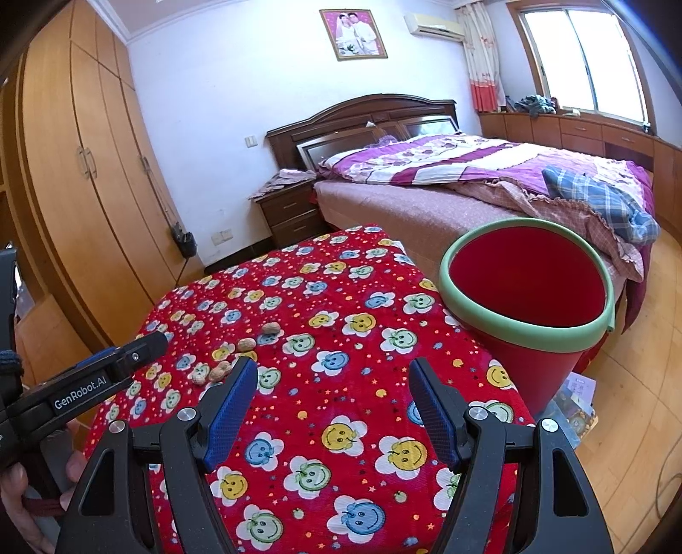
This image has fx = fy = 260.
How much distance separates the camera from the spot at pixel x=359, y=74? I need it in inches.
71.4 in.
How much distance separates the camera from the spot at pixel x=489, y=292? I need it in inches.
15.3 in.
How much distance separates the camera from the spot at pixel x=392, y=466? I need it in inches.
6.2 in.
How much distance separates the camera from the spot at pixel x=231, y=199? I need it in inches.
76.4 in.
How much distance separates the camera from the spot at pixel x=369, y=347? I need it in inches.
10.4 in.
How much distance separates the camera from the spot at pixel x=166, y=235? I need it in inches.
53.9 in.
